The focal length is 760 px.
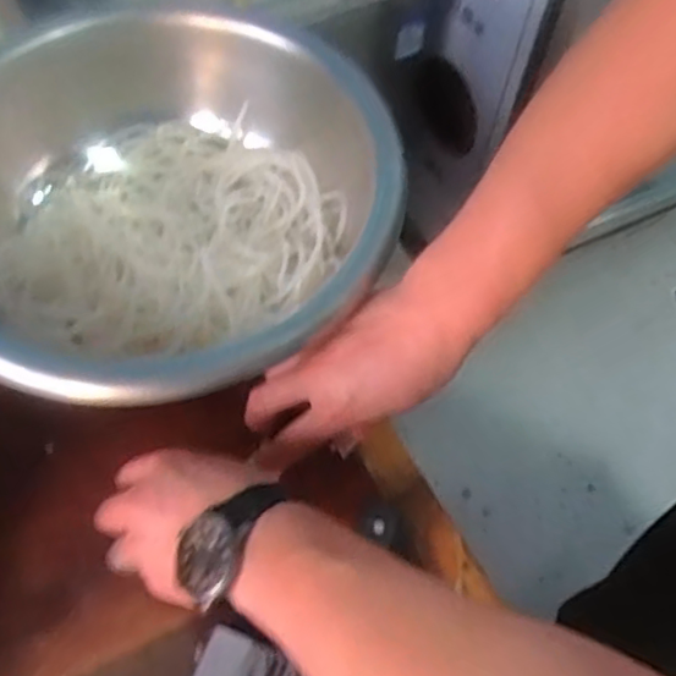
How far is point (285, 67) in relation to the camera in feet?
1.956

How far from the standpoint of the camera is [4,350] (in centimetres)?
45.0

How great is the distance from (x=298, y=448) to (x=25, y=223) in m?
0.280

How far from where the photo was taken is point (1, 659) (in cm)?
46.3

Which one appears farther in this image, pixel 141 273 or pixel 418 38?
pixel 418 38

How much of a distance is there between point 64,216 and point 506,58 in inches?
34.84

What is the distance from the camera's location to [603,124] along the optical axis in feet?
1.331

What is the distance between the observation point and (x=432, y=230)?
1329mm

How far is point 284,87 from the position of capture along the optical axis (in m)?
0.613

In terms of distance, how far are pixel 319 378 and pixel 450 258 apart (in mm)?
109

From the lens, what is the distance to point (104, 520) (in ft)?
1.511

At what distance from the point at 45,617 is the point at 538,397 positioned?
1.270m

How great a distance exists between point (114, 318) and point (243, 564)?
227mm

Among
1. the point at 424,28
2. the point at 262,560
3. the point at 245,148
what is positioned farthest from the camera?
the point at 424,28

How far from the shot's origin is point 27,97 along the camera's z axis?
569 millimetres

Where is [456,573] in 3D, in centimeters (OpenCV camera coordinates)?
(7.8, 15.7, 50.7)

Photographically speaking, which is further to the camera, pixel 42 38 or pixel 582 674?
pixel 42 38

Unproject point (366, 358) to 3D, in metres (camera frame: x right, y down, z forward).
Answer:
(0.017, 0.013, 0.460)

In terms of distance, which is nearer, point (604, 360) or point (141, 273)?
point (141, 273)

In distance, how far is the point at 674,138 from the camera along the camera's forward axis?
16.44 inches

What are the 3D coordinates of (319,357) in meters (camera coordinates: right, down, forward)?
(-0.012, 0.012, 0.475)

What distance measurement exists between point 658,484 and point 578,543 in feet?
0.754

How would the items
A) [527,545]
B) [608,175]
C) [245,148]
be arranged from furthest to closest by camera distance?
[527,545], [245,148], [608,175]
